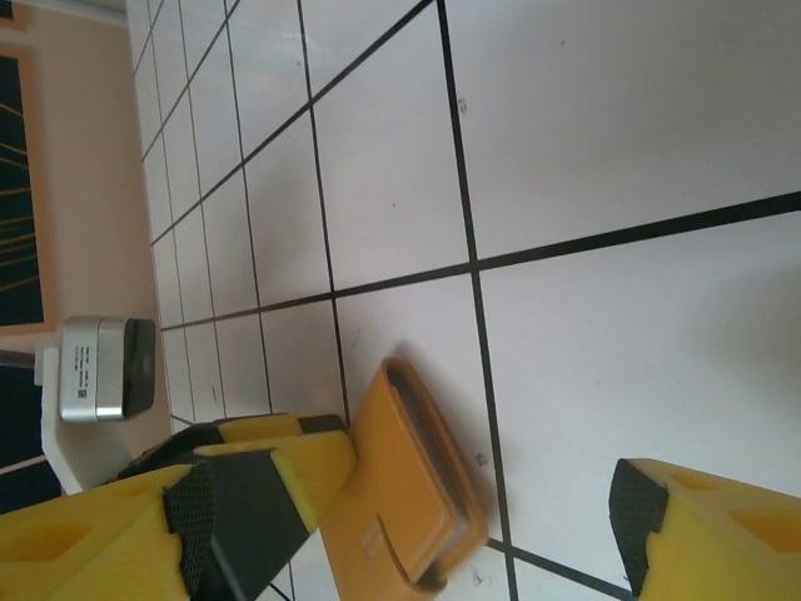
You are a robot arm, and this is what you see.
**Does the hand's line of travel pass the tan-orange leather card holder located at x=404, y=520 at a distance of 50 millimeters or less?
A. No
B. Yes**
A

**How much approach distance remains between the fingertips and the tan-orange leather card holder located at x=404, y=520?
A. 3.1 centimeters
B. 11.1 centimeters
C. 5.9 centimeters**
C

